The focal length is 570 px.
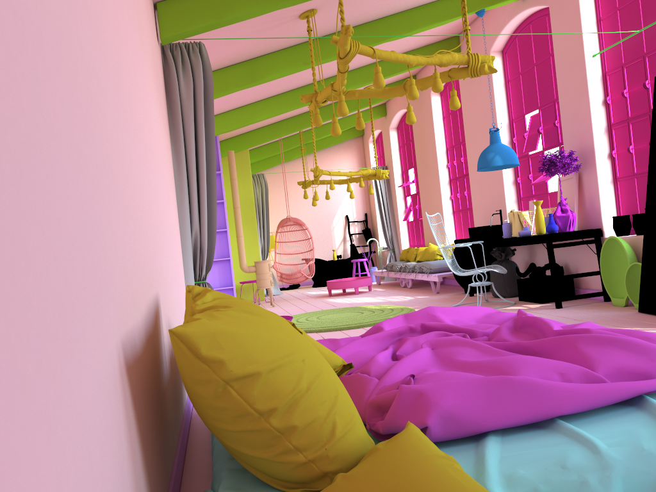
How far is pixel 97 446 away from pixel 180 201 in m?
3.70

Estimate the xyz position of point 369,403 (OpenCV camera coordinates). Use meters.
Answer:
(0.15, 0.56, 2.09)

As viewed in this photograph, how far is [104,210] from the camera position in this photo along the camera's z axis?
4.59 ft

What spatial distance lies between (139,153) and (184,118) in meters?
2.50

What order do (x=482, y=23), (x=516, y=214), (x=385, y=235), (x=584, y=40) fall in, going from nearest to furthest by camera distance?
(x=584, y=40), (x=516, y=214), (x=482, y=23), (x=385, y=235)

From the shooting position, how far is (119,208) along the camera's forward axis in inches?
64.6

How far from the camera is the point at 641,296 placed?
17.5ft

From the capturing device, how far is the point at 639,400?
207 centimetres

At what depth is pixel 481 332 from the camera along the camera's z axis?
9.45ft

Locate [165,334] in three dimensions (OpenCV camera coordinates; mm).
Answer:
(-731, 367, 2558)

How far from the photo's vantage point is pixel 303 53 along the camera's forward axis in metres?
6.63

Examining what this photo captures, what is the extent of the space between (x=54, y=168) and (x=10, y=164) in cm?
23

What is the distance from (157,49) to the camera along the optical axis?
13.9ft

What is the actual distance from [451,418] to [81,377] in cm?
122

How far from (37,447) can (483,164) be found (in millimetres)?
6844

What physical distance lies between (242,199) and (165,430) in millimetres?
9508

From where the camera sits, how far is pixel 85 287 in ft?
3.66

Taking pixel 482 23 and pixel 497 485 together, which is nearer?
pixel 497 485

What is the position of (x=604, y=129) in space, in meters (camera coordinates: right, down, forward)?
(3.08, -1.38, 6.33)

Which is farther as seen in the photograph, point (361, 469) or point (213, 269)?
point (213, 269)

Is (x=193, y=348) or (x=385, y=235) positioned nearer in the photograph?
(x=193, y=348)

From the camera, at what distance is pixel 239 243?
32.8ft

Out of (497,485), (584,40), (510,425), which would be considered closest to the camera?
(497,485)
